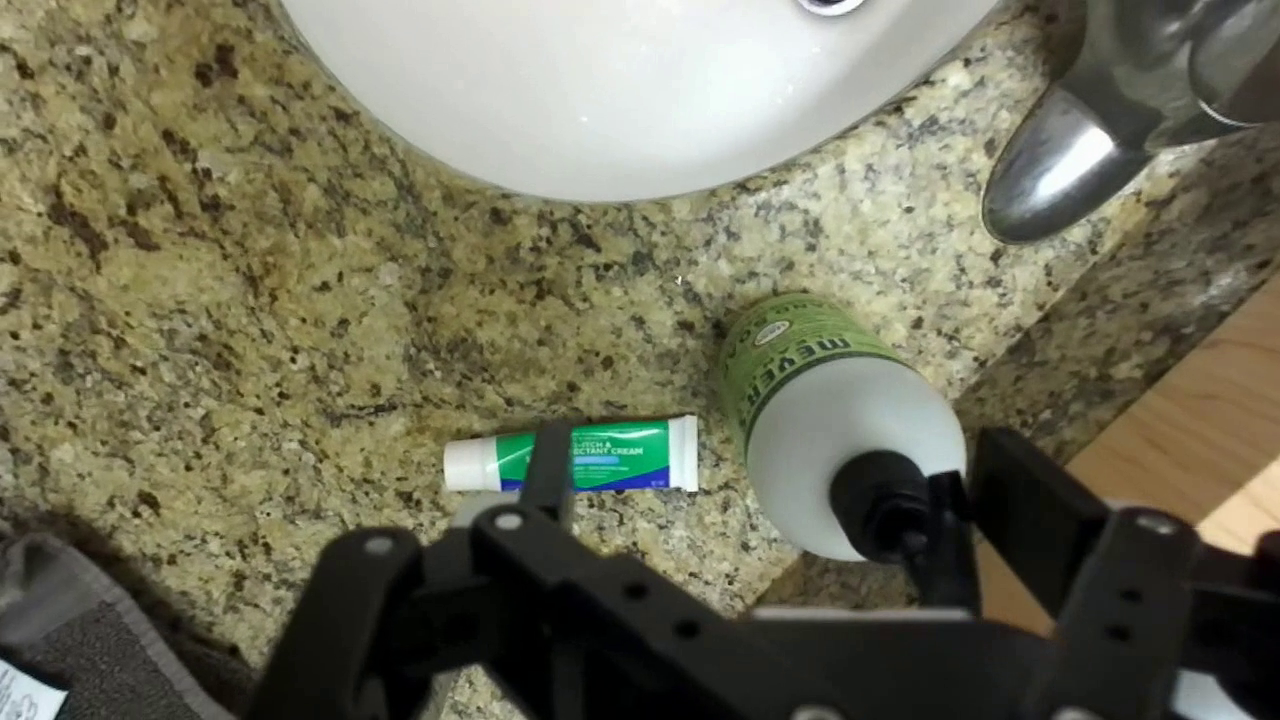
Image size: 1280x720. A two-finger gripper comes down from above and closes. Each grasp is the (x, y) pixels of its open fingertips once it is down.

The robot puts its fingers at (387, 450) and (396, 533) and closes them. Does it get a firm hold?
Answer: No

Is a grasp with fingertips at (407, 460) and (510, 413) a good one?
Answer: No

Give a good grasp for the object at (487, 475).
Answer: [[487, 407], [494, 493]]

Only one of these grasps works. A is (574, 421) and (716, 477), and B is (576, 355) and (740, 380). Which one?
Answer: A

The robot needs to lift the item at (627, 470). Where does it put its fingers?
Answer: [[643, 501], [644, 395]]

